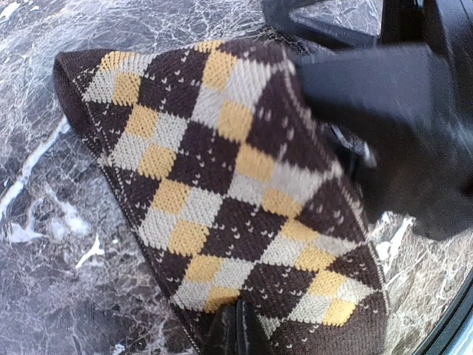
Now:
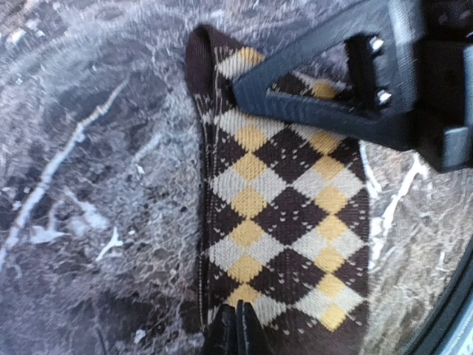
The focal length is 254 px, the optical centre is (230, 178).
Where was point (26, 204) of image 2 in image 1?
[4, 198]
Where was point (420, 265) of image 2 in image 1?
[421, 293]
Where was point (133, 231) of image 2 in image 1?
[117, 240]
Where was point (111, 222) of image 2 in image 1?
[94, 227]
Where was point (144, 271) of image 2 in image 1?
[126, 285]
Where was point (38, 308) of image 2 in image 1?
[13, 310]
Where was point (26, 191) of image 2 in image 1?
[4, 183]
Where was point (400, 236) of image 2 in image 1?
[406, 262]
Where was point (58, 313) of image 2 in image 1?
[35, 318]
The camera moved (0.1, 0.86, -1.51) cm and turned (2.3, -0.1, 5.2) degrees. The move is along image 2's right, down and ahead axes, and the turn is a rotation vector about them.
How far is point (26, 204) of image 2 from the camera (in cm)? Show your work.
Match in image 1: (4, 198)
Lens distortion: too large to triangulate
Depth by eye ≈ 9.7 cm
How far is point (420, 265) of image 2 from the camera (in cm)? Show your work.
Match in image 1: (421, 293)
Lens distortion: too large to triangulate
Depth by eye ≈ 13.4 cm
